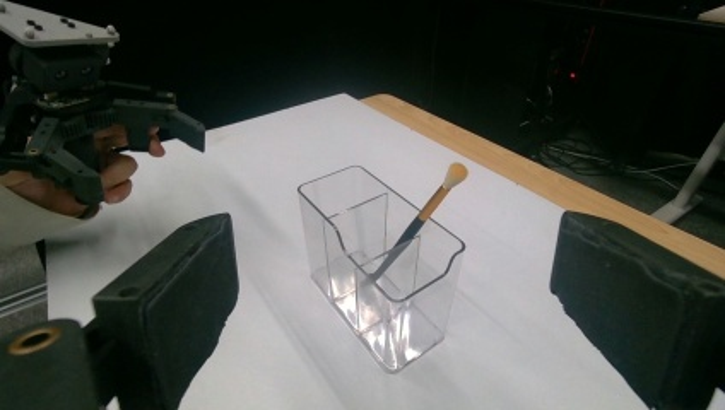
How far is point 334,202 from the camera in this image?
321 millimetres

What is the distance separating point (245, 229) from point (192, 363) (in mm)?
353

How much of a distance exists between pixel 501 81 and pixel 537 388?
150.4 centimetres

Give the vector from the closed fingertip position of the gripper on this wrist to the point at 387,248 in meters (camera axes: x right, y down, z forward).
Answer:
(0.014, 0.032, 0.216)

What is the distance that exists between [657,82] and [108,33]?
1671mm

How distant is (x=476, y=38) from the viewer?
4.859ft

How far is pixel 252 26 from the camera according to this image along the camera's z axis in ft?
3.524

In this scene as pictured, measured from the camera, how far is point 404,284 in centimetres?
30.2

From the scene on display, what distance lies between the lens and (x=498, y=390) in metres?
0.269

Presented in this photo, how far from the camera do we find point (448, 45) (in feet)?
5.010

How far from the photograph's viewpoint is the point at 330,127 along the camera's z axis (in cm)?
61.4

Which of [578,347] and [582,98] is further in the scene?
[582,98]

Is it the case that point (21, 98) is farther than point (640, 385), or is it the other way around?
point (21, 98)

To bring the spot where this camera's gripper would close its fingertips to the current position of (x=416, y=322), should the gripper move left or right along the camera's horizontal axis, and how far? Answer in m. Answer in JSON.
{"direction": "right", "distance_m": 0.028}

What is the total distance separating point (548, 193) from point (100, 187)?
0.483 metres

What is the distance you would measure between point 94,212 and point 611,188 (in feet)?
6.041

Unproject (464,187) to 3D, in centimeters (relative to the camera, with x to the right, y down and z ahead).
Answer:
(13.1, -2.3, 47.5)

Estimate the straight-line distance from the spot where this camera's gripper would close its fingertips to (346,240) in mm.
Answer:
190

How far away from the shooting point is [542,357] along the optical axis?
0.289 meters

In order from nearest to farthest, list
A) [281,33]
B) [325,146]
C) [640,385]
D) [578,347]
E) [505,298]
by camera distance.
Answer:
[640,385]
[578,347]
[505,298]
[325,146]
[281,33]

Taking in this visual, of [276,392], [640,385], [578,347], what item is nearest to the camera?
[640,385]

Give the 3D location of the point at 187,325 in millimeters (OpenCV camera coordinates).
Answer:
(-33, 23, 69)

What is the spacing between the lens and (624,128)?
1512 mm

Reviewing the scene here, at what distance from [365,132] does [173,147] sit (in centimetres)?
29.4

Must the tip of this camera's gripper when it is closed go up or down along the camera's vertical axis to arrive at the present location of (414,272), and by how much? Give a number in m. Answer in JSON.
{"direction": "down", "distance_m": 0.047}

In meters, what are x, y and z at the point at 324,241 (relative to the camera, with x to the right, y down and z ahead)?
(-0.029, 0.028, 0.285)

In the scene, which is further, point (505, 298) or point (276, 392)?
point (505, 298)
